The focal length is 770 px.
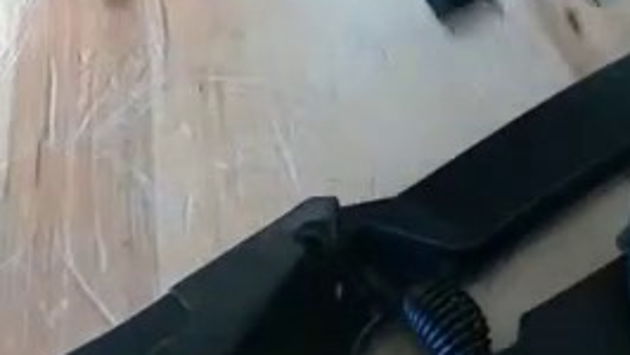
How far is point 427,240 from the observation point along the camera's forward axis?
0.12 metres

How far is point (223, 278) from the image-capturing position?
0.08m

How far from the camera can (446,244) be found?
0.401 ft

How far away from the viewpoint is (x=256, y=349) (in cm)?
7.2

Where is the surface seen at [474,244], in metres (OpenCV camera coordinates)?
(0.026, 0.011, 0.122)

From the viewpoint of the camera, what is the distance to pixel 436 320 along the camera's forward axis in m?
0.12

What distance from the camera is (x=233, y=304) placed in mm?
75

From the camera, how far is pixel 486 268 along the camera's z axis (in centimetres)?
12.7

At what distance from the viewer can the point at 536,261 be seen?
0.13m

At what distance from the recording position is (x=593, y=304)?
112 millimetres
